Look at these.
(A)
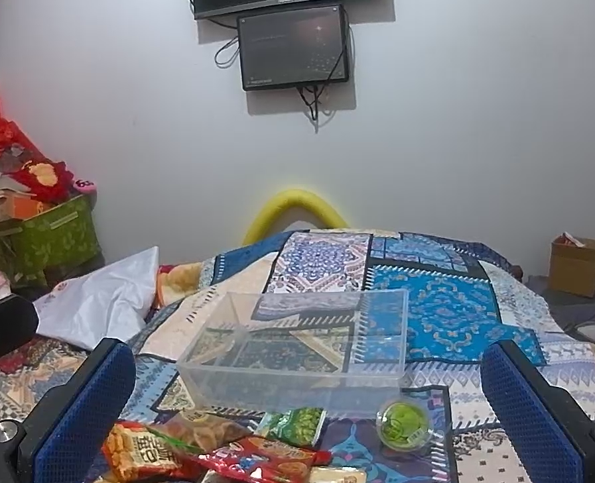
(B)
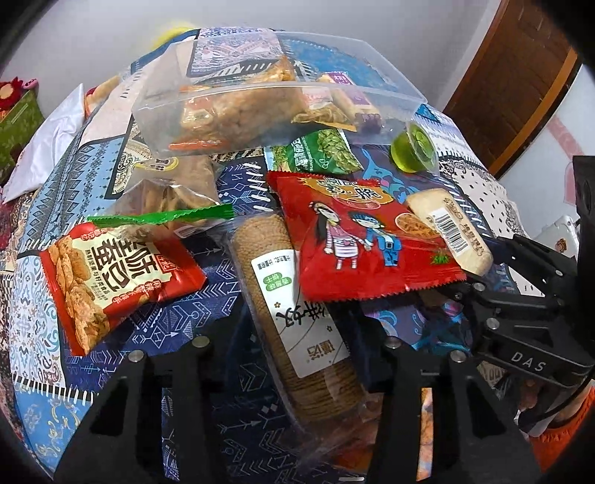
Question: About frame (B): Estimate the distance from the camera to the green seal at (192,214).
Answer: 0.09 m

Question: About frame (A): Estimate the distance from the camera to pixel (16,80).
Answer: 1.66 m

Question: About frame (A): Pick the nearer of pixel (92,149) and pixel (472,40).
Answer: pixel (472,40)

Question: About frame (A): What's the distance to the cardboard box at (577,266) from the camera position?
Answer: 1.17 m

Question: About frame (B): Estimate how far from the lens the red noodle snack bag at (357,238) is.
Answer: 0.09 m

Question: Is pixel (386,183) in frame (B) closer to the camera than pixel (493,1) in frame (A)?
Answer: yes

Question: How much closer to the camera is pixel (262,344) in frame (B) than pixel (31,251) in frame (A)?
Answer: 1.31 m

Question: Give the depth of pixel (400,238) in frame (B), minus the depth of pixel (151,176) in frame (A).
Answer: -1.60 m

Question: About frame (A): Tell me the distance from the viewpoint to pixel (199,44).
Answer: 1.46 m

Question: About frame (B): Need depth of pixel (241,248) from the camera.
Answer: 0.11 m

